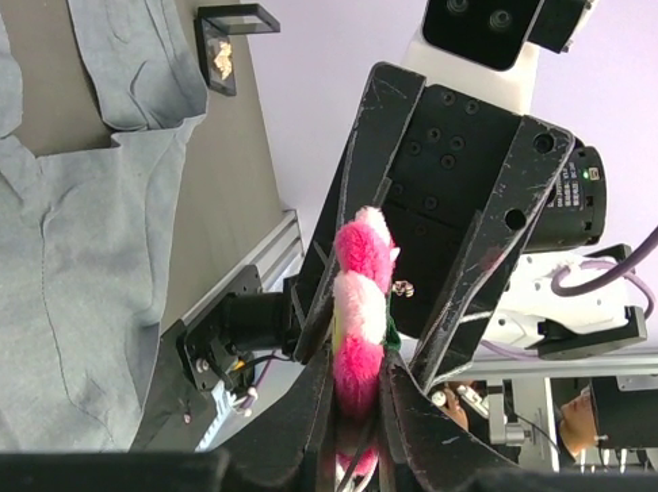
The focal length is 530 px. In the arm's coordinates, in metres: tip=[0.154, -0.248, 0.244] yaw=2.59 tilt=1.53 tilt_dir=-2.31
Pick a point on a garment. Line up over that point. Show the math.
Garment: at (41, 254)
Spot straight below the gripper: left of the picture
Offset right in the picture ~ 0.083 m
Offset up in the picture ~ 0.124 m
Picture right, in the arm's axes = (cos(yaw), sin(yaw)) = (cos(2.59), sin(2.59)) = (-0.852, 0.524)
Picture up, in the arm's axes = (-sin(yaw), cos(yaw)) = (-0.524, -0.852)
Move = offset right * picture right + offset up * picture up = 0.083 * (-0.852, 0.524) + 0.124 * (-0.524, -0.852) = (-0.136, -0.062) m
New position = tip + move = (0.154, -0.248) + (-0.136, -0.062) = (0.018, -0.310) m
Length of the move = sqrt((-0.136)**2 + (-0.062)**2) = 0.149 m
Already lined up (within 0.02 m)? 0.149 >= 0.02, so no
